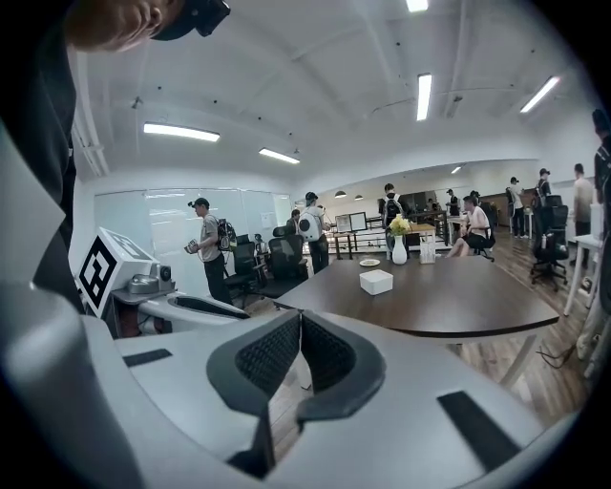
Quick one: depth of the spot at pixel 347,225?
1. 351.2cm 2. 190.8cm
1
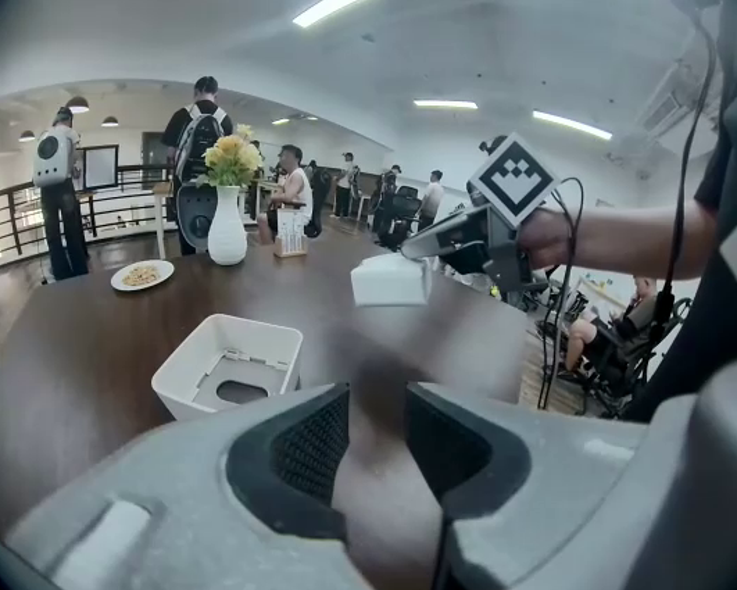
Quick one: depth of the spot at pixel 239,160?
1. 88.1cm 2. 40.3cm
2
